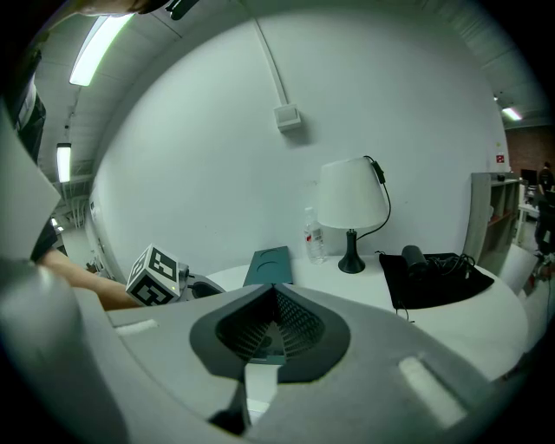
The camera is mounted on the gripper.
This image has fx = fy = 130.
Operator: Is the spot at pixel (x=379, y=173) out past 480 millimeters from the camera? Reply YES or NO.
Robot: NO.
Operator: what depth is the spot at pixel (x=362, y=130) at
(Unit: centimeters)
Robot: 38.9 centimeters.
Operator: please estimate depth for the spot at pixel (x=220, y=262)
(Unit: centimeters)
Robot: 66.6 centimeters.
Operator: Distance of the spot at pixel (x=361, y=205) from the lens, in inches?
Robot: 11.2 inches.
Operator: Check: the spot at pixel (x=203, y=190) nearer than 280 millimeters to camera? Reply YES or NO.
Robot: NO.
